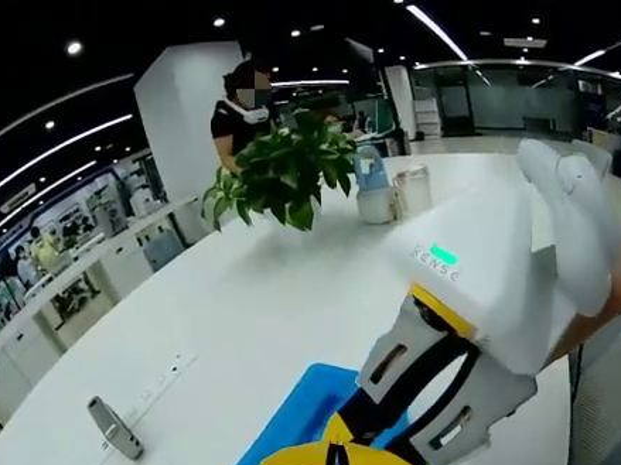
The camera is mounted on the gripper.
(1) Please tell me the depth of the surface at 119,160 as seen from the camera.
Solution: I'd estimate 4454 mm.
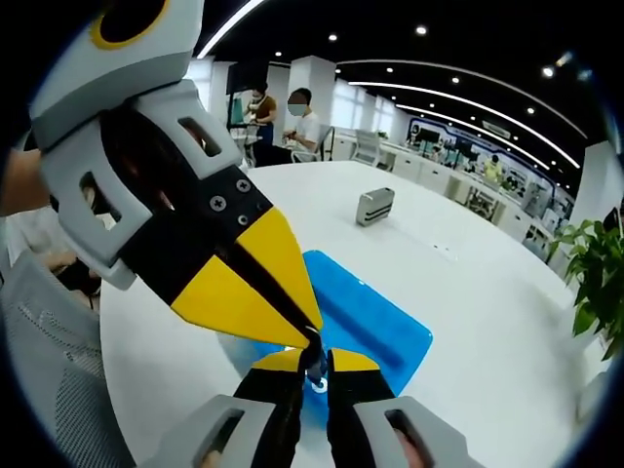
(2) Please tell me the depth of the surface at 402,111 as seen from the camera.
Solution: I'd estimate 4549 mm.
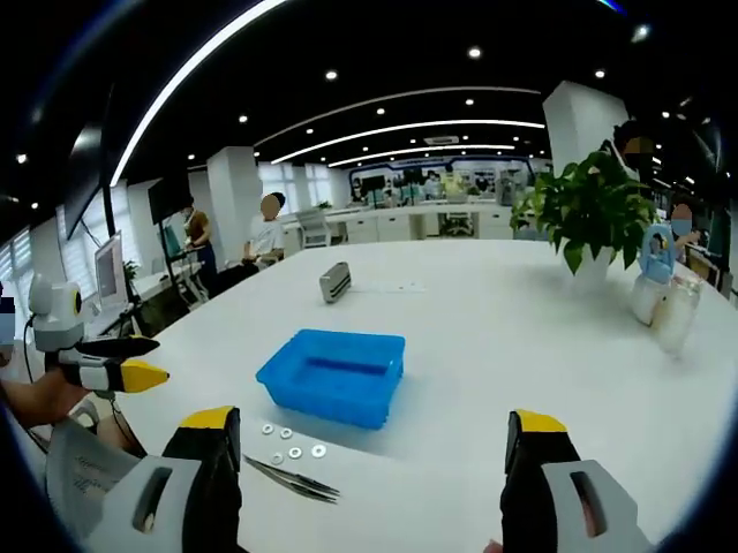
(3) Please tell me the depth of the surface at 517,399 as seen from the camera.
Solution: I'd estimate 239 mm.
